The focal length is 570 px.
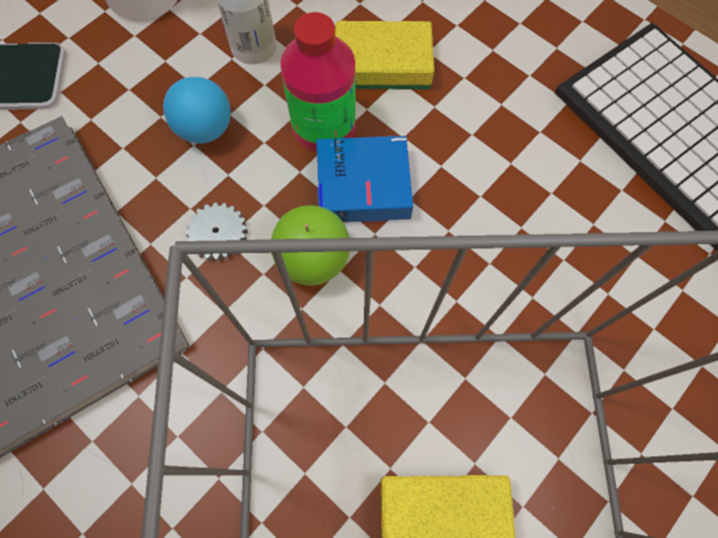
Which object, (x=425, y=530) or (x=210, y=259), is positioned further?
(x=210, y=259)

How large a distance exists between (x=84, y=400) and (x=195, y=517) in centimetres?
12.2

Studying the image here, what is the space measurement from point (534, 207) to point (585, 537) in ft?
0.876

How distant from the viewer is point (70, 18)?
0.576 m

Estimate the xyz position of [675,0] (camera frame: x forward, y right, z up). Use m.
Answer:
(1.422, 0.797, 0.675)

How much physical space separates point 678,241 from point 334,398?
10.77 inches

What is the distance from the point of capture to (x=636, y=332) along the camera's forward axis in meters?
0.467

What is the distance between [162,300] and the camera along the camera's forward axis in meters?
0.457

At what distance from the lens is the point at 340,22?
541 mm

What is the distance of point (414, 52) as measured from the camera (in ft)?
1.739

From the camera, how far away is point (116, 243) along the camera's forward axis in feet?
1.553

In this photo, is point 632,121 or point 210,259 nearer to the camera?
point 210,259

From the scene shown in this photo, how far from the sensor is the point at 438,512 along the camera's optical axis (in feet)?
1.274

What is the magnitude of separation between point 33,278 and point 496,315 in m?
0.364

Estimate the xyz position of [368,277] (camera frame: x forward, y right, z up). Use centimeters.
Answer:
(30.7, 0.5, -0.4)

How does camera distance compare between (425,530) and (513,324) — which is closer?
(425,530)

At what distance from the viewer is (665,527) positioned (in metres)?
0.417

